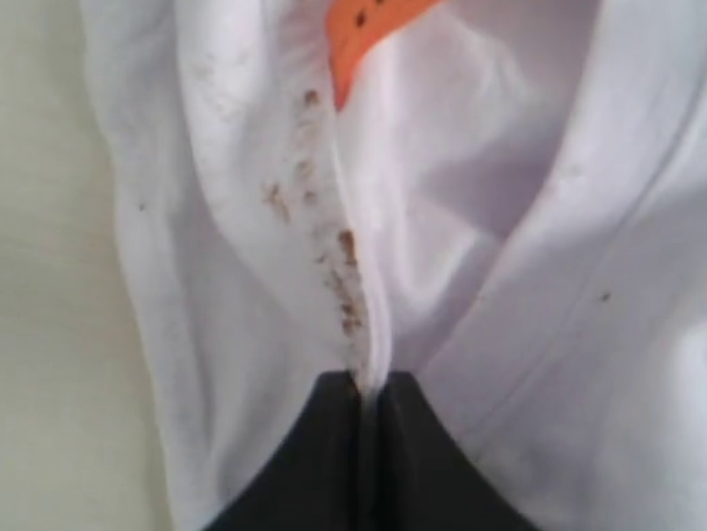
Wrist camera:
1. What's the range from the camera to the point at x=228, y=159 in millimetres? No need to be exact. Number only.
130
2. depth of the point at x=128, y=430
[millimetres] No need to be exact. Number only.
146
3. What's the distance from my viewpoint to the point at x=437, y=83 in millimetres? No need to be exact. Number only.
138
4. The point at x=482, y=268 is less than 70 millimeters from camera, true? Yes or no?
No
5. Is the point at x=292, y=111 less than 260 millimeters from the camera? Yes or no?
Yes
6. Which one is closer up, the point at x=391, y=528 or the point at x=560, y=60?
point at x=391, y=528
